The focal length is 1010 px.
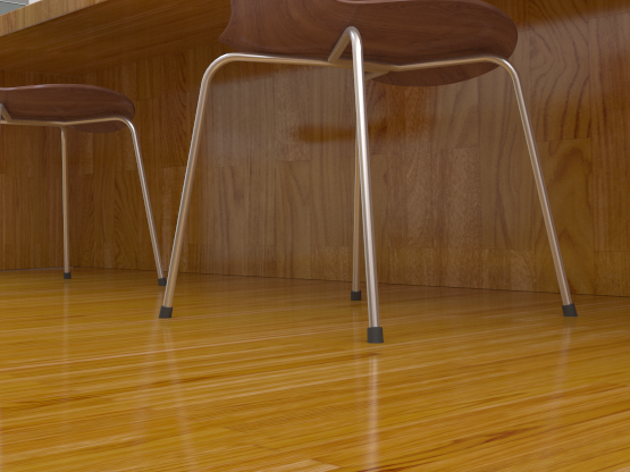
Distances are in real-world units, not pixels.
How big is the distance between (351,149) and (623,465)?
1.56 m

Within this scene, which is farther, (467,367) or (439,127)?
(439,127)

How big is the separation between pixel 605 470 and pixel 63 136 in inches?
75.6

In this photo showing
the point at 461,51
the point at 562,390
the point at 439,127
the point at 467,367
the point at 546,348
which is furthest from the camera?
the point at 439,127

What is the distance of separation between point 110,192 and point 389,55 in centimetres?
161

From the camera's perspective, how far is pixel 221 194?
2.41 meters

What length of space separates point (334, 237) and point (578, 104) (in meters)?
0.65

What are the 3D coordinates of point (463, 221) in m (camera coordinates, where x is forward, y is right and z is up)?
(1.85, 0.27, 0.03)

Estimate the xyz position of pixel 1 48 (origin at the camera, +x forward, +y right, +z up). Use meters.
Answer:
(2.44, -0.76, 0.46)

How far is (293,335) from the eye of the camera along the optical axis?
1160mm

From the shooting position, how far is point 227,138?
94.1 inches

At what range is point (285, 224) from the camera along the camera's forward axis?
7.33ft

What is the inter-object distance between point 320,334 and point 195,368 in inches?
10.7

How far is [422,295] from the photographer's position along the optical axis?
170 cm

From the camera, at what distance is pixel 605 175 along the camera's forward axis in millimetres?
1621

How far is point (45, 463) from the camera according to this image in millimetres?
571

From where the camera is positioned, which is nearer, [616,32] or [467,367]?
[467,367]

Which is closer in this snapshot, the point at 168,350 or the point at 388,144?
the point at 168,350

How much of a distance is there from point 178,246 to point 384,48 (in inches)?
15.2

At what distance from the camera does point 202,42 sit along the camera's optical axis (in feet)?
7.87

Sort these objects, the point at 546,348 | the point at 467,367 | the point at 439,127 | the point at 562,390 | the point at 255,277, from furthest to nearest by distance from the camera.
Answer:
the point at 255,277 > the point at 439,127 > the point at 546,348 > the point at 467,367 > the point at 562,390

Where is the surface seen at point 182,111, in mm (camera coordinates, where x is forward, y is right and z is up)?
(2531, -335, 314)

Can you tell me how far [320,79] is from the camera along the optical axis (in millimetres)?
2134
